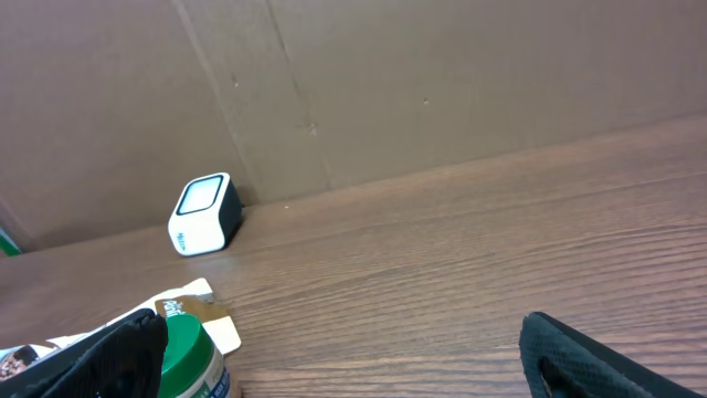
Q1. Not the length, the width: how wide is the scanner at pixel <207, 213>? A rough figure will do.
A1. Around 5 inches

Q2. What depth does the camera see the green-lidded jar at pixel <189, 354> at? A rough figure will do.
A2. Around 10 inches

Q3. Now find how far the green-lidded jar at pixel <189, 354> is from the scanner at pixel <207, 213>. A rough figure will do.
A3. Around 13 inches

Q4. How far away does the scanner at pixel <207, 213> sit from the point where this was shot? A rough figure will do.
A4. Around 22 inches

